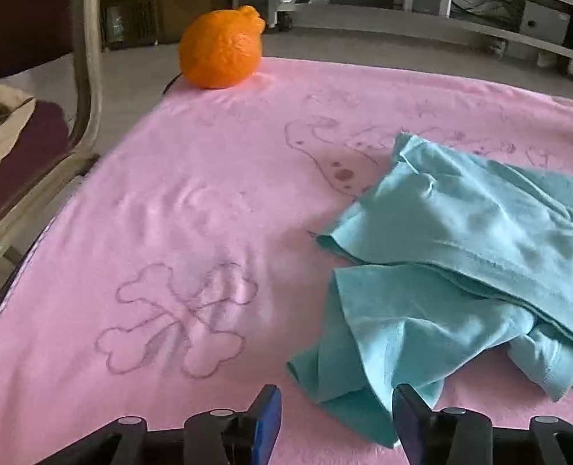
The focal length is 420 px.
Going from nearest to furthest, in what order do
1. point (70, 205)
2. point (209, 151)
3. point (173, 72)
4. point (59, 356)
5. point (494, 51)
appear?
point (59, 356) < point (70, 205) < point (209, 151) < point (173, 72) < point (494, 51)

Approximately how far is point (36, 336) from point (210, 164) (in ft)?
0.604

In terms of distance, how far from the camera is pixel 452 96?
44.5 cm

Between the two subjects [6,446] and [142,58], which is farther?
[142,58]

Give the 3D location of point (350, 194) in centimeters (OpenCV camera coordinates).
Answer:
(4.3, -2.6, 29.1)

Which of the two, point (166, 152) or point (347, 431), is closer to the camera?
point (347, 431)

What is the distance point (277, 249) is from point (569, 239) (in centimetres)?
18.6

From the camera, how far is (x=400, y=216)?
24.4cm

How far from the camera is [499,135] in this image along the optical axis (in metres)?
0.373

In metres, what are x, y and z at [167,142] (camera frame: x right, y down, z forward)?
(-0.107, -0.083, 0.364)

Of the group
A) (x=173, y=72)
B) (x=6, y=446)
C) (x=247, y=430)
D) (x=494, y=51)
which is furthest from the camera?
(x=494, y=51)

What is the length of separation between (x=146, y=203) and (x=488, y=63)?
203.8 centimetres

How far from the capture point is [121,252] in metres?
0.255

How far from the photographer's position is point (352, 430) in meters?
0.159

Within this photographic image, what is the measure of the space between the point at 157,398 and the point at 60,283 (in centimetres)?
11.1

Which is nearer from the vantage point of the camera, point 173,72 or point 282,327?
point 282,327

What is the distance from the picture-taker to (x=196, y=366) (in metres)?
0.190

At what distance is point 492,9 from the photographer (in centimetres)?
183.3

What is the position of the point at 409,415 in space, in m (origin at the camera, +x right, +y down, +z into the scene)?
(0.032, 0.048, 0.100)

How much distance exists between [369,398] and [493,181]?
19.4 centimetres

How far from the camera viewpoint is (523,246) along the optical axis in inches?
8.67

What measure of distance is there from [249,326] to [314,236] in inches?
3.01

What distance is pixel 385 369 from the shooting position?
0.157 m
